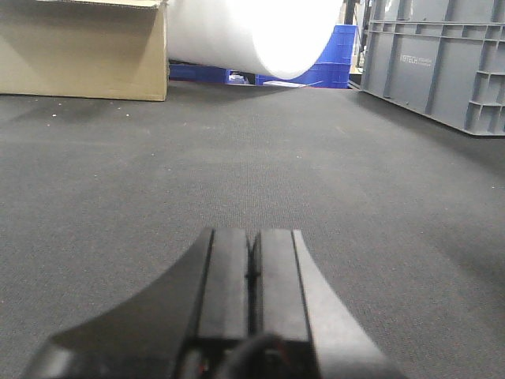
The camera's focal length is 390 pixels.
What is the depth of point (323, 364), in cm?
6.0
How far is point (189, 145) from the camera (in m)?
0.680
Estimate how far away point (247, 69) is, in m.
1.141
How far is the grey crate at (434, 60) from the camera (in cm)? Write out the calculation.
Physical size ≈ 22.1 cm
Edge pixels: (433, 118), (435, 24)
Size in pixels = √((435 − 433)² + (118 − 24)²) = 94 px
Depth = focal length × physical size ÷ size in pixels = 390 × 22.1 ÷ 94 = 91.7 cm
